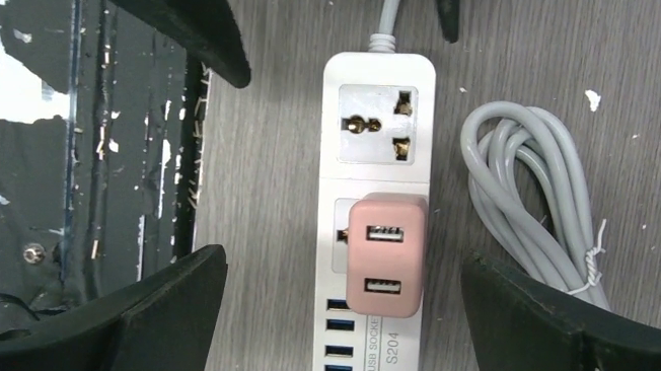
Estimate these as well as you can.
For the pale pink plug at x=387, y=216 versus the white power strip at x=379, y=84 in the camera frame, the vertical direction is down.
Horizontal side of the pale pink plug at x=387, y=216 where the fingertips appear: left
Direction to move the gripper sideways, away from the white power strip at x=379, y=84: left.
